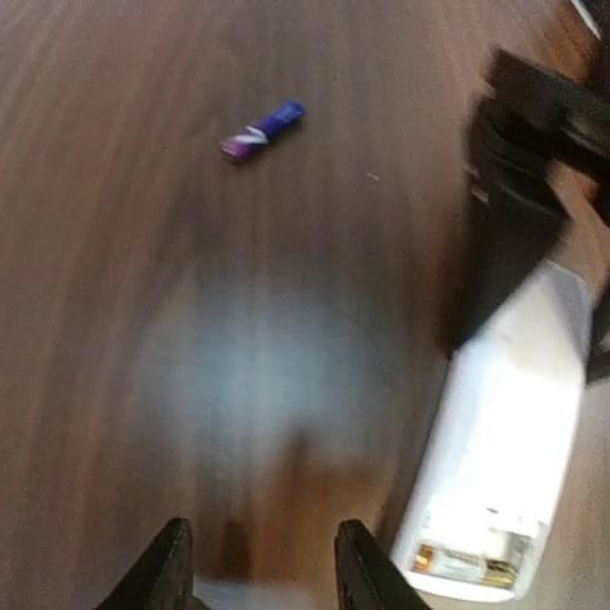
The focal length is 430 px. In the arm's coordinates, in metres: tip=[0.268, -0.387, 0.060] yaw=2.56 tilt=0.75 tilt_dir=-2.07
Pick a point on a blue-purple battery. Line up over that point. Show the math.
Blue-purple battery: pixel (239, 146)
Going straight down, the gripper lands at: (276, 512)
Error right in the picture ≈ -0.015 m
Error up in the picture ≈ 0.150 m
Picture right, in the arm's axes = (cos(yaw), sin(yaw)) = (cos(2.56), sin(2.56)) = (-0.836, 0.549)
Picture up, in the arm's axes = (-sin(yaw), cos(yaw)) = (-0.549, -0.836)
Move = error right · picture right + error up · picture up = -0.015 · (-0.836, 0.549) + 0.150 · (-0.549, -0.836) = (-0.070, -0.134) m
Goal = tip + move = (0.268, -0.387) + (-0.070, -0.134) = (0.198, -0.521) m
Distance to move = √((-0.070)² + (-0.134)²) = 0.151 m
Lined up before moving (within 0.02 m)? 0.151 ≥ 0.02, so no
